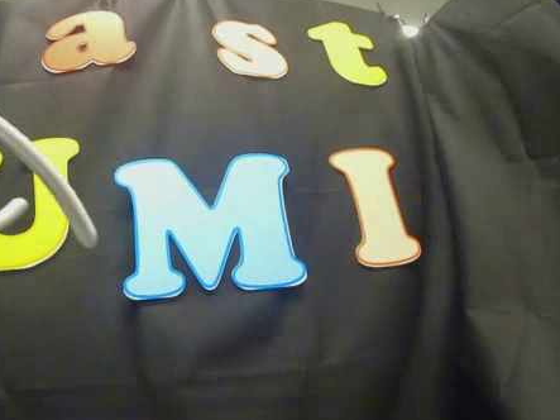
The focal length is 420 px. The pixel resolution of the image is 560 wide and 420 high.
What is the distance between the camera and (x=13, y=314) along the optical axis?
22.26 inches

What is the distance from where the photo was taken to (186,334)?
0.660m

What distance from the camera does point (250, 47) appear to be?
0.954 meters

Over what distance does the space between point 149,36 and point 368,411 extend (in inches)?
42.01

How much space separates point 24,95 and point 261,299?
69.5cm

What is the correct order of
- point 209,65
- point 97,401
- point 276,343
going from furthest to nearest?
point 209,65, point 276,343, point 97,401

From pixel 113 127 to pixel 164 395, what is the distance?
1.973 ft

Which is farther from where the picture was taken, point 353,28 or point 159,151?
point 353,28

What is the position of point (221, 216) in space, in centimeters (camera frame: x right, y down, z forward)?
(-10.8, 1.5, 75.4)

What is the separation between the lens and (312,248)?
2.588ft

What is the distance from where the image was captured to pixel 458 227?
838 mm

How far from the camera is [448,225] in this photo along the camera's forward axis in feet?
2.821

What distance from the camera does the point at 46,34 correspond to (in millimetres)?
813

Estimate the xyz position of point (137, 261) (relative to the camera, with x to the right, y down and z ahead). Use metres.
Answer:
(-0.250, 0.101, 0.674)

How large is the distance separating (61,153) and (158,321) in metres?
0.420

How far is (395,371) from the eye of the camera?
773mm

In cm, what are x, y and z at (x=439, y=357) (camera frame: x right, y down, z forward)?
(37.1, 31.6, 78.2)

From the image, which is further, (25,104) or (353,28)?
(353,28)

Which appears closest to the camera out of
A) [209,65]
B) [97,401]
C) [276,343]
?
[97,401]

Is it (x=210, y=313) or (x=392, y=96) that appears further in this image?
(x=392, y=96)

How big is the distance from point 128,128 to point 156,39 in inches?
12.33

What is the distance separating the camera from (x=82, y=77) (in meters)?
0.791

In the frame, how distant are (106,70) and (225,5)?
43.2 centimetres
